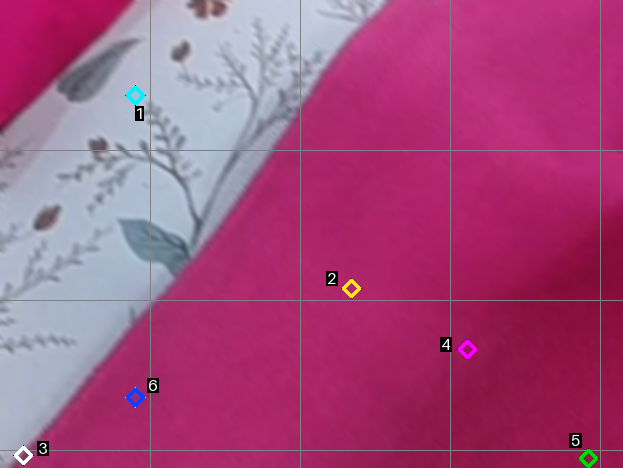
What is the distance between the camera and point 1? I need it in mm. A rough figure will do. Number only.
240
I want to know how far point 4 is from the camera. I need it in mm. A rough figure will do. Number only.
169
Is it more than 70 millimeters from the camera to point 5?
yes
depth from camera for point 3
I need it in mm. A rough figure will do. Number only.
173
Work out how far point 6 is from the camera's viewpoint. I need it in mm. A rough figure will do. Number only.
175
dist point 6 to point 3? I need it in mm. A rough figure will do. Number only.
33
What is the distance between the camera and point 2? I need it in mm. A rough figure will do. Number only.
180
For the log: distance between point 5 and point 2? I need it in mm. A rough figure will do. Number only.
67
